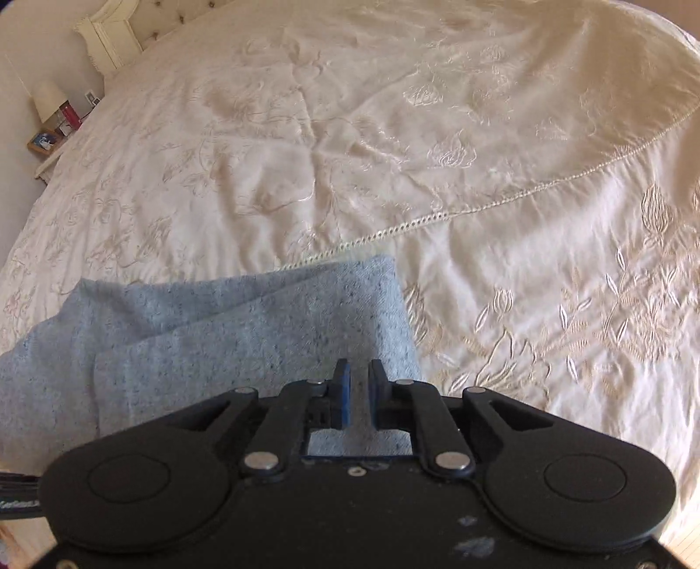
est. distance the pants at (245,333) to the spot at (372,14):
85.4 centimetres
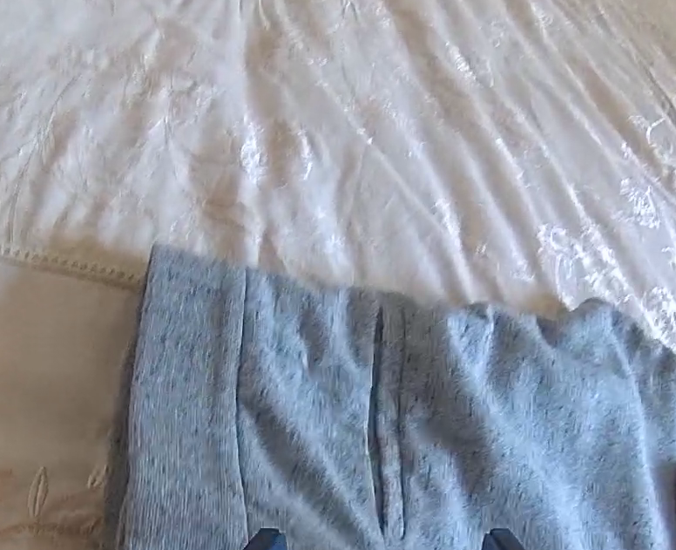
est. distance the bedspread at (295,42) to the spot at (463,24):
24.1 centimetres
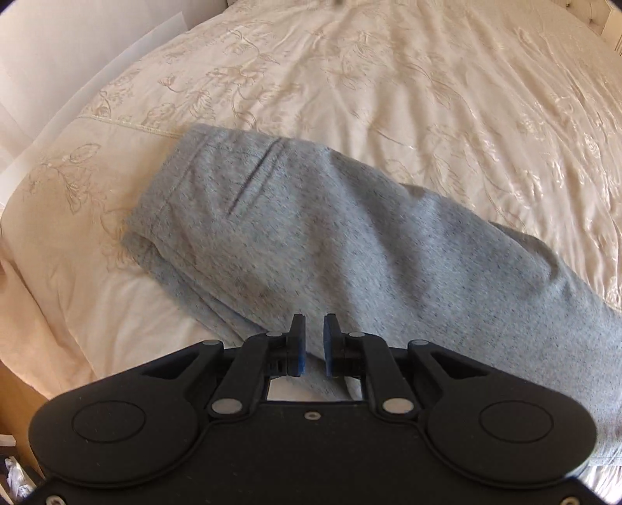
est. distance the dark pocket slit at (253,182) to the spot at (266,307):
10.8 centimetres
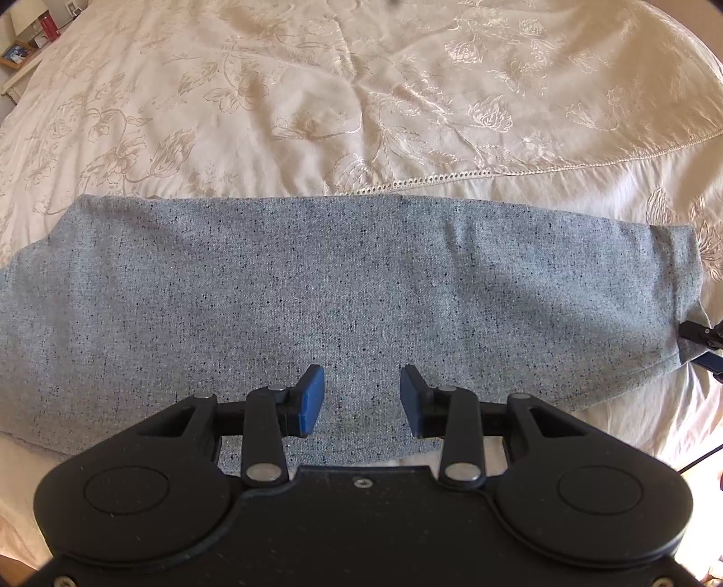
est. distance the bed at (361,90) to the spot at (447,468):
34.8 centimetres
